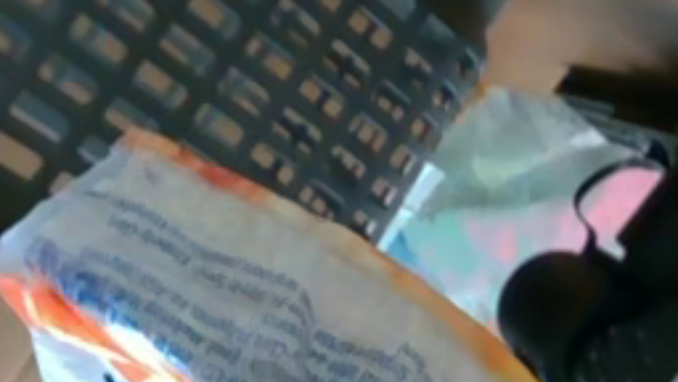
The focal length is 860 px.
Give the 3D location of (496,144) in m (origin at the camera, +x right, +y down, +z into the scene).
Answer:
(0.182, -0.053, 0.972)

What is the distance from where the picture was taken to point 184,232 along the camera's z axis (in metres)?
0.099

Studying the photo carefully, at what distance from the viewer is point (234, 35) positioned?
1.490 feet

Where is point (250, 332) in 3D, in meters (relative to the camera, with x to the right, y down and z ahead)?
(-0.009, 0.015, 0.090)

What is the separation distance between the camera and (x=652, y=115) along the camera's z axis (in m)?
0.443

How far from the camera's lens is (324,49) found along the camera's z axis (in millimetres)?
469

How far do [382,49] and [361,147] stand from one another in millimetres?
56

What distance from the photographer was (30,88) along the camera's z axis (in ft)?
1.407

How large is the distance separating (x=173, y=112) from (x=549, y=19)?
0.737 ft

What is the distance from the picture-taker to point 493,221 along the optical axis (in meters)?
0.987

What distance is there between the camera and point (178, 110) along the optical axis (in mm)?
452

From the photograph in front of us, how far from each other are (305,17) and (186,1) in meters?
0.062

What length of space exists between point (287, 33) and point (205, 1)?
45 millimetres

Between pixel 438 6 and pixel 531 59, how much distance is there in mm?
178

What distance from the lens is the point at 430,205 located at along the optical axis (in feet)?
3.201

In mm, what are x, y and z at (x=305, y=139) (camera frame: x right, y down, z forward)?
(-17, -28, 479)

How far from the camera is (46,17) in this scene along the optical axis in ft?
1.392
